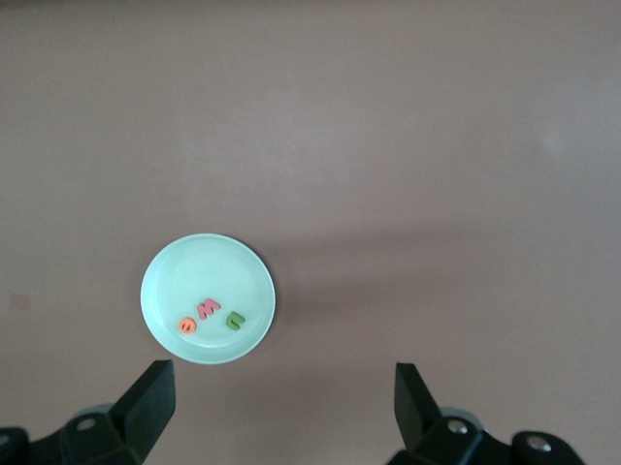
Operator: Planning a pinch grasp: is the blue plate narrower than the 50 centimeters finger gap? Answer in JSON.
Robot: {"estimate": true}
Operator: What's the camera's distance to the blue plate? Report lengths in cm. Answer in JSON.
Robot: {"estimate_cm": 57.4}
